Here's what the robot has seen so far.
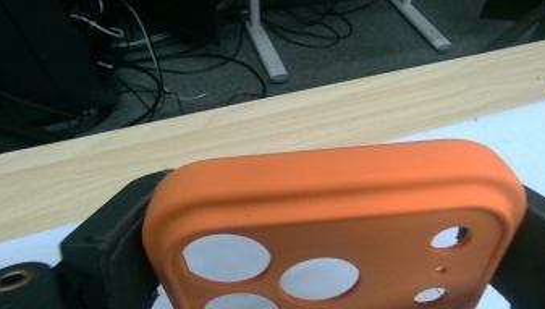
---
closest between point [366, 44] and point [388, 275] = point [388, 275]
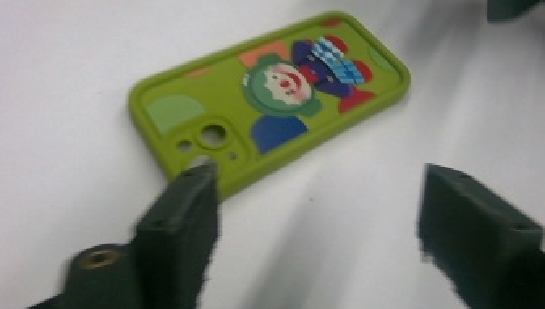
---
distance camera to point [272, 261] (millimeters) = 156
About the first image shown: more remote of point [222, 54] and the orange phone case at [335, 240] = point [222, 54]
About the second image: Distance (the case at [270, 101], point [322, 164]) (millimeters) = 43
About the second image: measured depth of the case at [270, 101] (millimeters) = 188
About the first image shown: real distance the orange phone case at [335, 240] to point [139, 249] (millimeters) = 42
